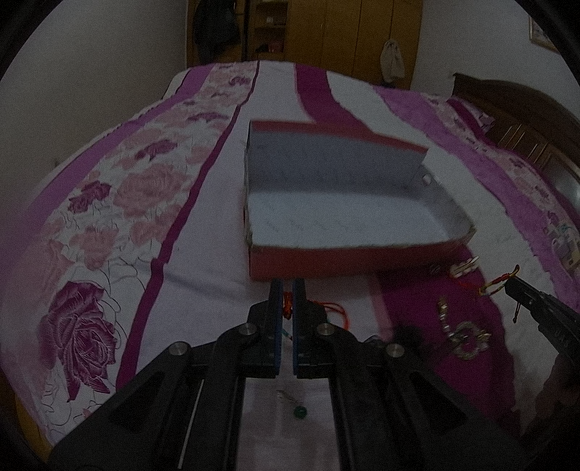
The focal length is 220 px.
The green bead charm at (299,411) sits 11.3 cm from the camera.
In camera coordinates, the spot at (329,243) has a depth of 22.3 cm.
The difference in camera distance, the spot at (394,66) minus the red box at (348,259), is 162.0 cm.
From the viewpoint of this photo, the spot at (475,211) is 30.5 cm away.
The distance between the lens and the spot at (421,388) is 4.8 cm.
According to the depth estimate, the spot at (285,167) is 28.6 cm from the camera.
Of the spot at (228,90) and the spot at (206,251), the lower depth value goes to the spot at (206,251).
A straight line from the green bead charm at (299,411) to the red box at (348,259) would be 12.2 cm long.
